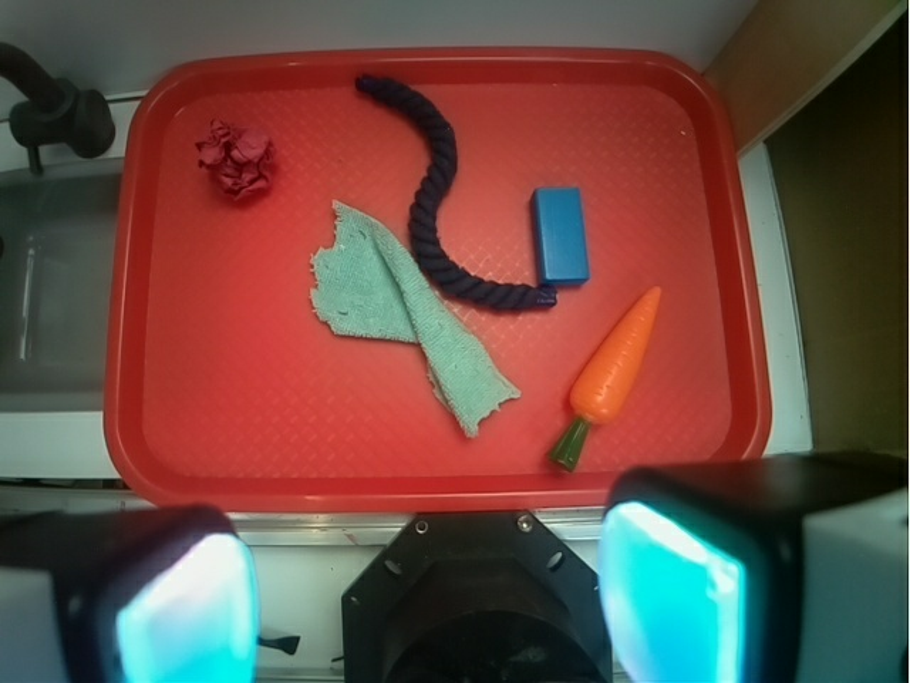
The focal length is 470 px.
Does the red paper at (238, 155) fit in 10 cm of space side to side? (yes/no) Yes
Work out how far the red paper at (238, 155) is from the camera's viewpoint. About 304 mm.
